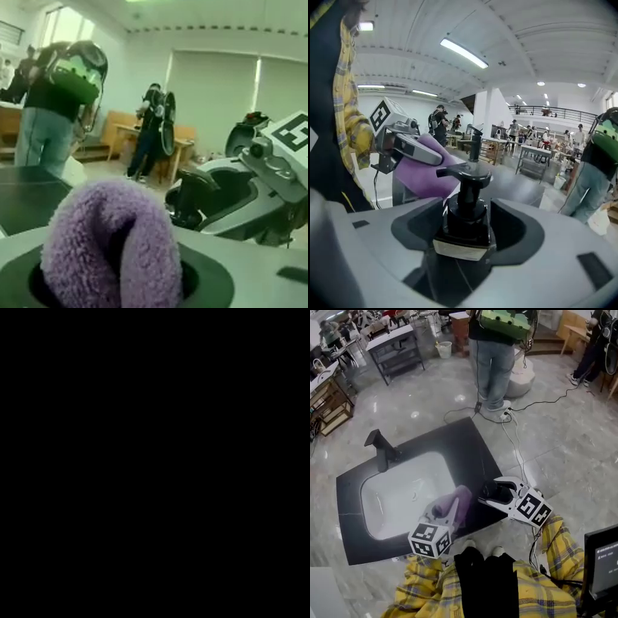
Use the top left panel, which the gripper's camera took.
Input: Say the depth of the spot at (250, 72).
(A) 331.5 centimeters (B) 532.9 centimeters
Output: A
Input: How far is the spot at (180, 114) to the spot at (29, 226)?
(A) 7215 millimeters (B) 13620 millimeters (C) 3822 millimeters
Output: C
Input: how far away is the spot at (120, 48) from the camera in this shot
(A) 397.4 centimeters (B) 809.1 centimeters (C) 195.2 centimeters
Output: A
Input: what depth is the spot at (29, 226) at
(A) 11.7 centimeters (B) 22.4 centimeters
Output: B
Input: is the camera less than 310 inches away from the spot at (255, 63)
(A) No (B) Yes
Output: B
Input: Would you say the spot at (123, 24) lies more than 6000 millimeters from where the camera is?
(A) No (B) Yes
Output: A
